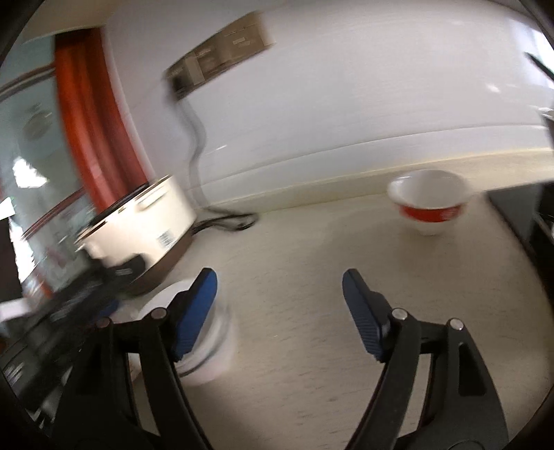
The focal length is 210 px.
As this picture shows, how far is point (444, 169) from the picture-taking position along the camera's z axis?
0.945 ft

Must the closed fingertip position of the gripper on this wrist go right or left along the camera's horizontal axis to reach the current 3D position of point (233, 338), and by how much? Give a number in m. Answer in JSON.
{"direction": "left", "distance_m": 0.051}

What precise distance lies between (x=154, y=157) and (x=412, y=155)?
62.6 cm

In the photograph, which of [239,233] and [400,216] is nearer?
[400,216]

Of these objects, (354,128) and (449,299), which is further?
(354,128)

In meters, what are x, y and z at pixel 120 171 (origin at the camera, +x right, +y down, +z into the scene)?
(-0.489, -0.144, 0.513)

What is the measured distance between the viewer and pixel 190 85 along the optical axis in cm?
36.3

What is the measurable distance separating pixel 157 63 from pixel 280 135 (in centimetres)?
37.4

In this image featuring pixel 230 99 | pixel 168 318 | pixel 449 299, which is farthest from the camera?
pixel 230 99

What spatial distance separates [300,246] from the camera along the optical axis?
0.320 meters

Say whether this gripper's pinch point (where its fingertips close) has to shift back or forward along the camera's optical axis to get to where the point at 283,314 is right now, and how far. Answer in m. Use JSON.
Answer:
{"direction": "forward", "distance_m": 0.089}

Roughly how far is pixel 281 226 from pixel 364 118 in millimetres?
243

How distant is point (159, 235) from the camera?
355 mm

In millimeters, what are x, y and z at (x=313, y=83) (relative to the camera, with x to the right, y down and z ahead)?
(59, -226, 304)

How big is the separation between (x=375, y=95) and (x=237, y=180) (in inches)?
12.98

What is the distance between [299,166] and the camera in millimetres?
397

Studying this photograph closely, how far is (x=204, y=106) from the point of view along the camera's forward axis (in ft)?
1.273

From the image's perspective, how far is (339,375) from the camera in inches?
5.31

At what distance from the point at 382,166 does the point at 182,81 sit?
17.46 inches

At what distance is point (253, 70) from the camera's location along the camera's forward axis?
1.047ft

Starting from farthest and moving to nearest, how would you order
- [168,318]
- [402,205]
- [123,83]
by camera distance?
[123,83] > [402,205] > [168,318]

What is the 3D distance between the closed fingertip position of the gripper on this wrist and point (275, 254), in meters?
0.196

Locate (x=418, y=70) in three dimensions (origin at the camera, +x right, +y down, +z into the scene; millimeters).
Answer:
(226, -239, 225)

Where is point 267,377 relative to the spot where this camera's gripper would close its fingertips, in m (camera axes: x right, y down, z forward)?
(-0.012, 0.109, 0.025)

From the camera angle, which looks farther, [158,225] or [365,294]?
[158,225]

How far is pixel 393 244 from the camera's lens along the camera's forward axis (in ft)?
0.805

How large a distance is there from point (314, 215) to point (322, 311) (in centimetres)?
20.9
